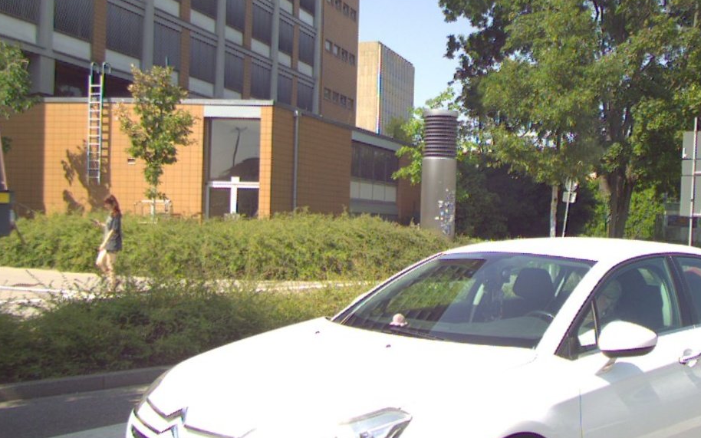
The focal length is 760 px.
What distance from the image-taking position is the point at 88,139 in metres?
26.8

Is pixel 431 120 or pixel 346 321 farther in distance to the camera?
pixel 431 120

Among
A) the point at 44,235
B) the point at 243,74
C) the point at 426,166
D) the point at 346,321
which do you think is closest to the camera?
the point at 346,321

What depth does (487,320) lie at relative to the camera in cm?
519

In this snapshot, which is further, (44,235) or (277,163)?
(277,163)

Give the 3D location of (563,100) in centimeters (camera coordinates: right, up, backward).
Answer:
(354, 190, -1263)

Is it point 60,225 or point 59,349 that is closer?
point 59,349

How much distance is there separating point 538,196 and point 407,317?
42.6 metres

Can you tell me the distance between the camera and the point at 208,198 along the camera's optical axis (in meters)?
26.4

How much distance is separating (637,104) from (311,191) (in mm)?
14830

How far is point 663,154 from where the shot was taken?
101 feet

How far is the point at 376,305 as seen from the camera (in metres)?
4.52

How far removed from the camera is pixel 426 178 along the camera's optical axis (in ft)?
67.0

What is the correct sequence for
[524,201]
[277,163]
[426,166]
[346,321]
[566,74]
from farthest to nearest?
1. [524,201]
2. [277,163]
3. [426,166]
4. [566,74]
5. [346,321]

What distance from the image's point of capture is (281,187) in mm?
25919

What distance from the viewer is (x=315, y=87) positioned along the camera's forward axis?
56927 mm

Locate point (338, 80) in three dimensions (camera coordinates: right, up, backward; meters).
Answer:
(-0.91, 10.62, -61.03)

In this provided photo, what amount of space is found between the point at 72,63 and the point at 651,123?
24.3 metres

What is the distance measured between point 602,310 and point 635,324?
0.18 meters

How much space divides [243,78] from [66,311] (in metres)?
40.9

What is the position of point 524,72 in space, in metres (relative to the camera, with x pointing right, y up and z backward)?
(3.04, 2.45, -13.27)

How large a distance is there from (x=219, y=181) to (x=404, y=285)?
72.6 feet

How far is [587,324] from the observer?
4.14 metres
